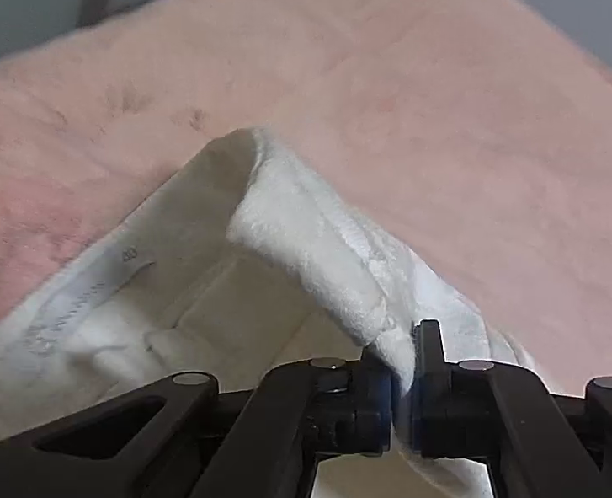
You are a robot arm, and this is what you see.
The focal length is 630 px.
What's the camera's distance to the spot at pixel (455, 0)? Measure in cm. Roughly is fine.
Answer:
47 centimetres
Give me the depth of the spot at pixel (431, 144). Measure in cm. Roughly is fine.
Answer:
34 centimetres
Which is closer: the spot at pixel (64, 307), the spot at pixel (553, 198)?
Answer:
the spot at pixel (64, 307)
How far is the spot at pixel (336, 23) from me, looking through this camera? Measure in cm. Roughly is fine.
Answer:
38 centimetres
Distance, the spot at pixel (336, 23) to the spot at pixel (455, 0)? Measure in cm. Roughly is fine.
Answer:
15 centimetres
In this image, which is closer: the spot at pixel (210, 108) or the spot at pixel (73, 329)?
Answer:
the spot at pixel (73, 329)
